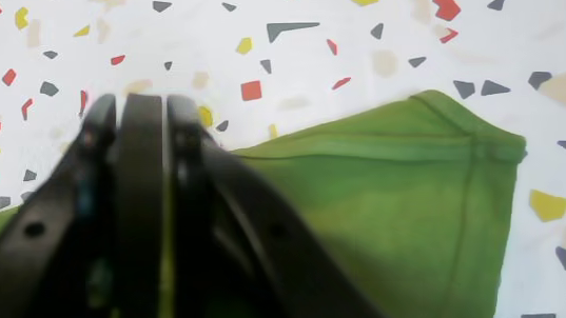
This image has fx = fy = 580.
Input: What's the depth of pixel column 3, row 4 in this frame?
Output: Approximately 0.302 metres.
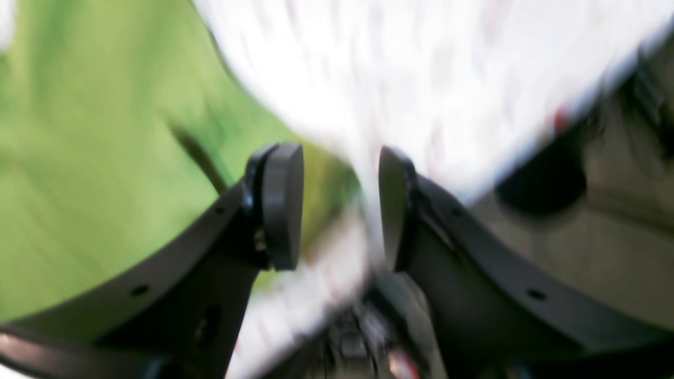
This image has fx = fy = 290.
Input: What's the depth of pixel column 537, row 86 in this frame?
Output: Approximately 0.154 metres.
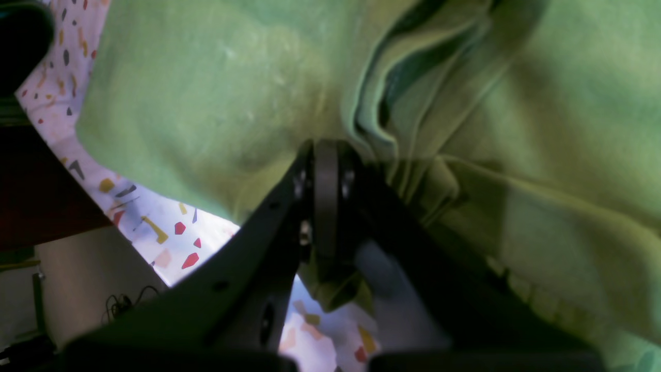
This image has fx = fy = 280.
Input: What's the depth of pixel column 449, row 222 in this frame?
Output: Approximately 0.098 metres.
